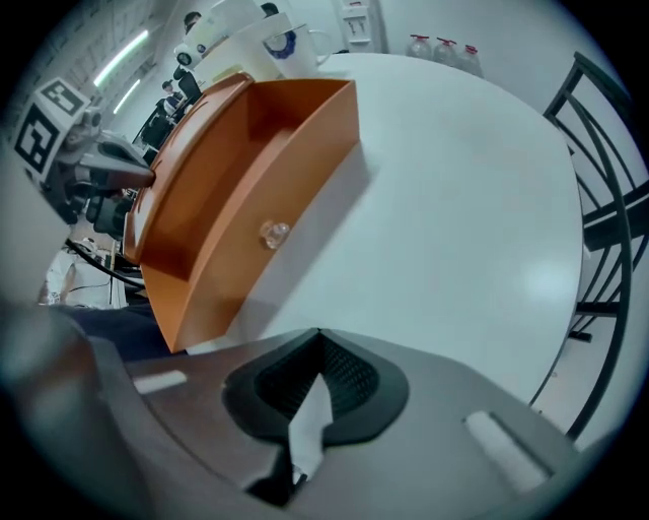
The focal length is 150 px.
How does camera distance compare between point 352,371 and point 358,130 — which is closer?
point 352,371

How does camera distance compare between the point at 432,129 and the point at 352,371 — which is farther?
the point at 432,129

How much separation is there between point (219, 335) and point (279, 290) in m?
0.082

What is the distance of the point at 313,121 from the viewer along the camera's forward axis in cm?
7.2

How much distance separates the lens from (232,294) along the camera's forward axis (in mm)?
108

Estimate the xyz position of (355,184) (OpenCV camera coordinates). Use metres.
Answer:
(0.026, -0.059, 0.117)

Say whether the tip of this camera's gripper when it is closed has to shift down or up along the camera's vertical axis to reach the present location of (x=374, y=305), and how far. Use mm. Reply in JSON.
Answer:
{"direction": "up", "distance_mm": 20}

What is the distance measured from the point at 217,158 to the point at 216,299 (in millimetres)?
149

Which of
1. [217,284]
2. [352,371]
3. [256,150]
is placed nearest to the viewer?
[352,371]

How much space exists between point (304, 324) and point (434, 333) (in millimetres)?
94

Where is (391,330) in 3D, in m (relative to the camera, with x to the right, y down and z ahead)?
(0.046, 0.050, 0.094)

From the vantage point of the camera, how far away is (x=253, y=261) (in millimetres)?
108

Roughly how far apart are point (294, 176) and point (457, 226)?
0.119 metres

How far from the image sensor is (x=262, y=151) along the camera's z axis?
14.5cm

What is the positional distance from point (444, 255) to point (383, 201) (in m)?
0.059

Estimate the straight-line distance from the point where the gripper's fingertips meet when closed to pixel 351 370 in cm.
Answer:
4.5

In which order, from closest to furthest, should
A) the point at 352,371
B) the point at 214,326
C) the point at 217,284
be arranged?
1. the point at 352,371
2. the point at 217,284
3. the point at 214,326

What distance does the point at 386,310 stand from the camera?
3.82 inches

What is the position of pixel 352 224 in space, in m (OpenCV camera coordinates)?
(0.021, -0.024, 0.113)

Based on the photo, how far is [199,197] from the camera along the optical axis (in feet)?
0.461

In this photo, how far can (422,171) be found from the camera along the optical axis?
0.336 feet

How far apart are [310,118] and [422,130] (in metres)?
0.114

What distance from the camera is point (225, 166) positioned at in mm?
146

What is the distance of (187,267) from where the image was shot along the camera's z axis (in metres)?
0.151

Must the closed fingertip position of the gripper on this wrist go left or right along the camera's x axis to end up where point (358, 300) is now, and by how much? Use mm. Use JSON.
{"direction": "right", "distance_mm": 31}

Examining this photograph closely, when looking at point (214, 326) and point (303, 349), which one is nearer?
point (303, 349)

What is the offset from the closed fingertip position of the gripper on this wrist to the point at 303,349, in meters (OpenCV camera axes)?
(-0.005, 0.000, -0.028)
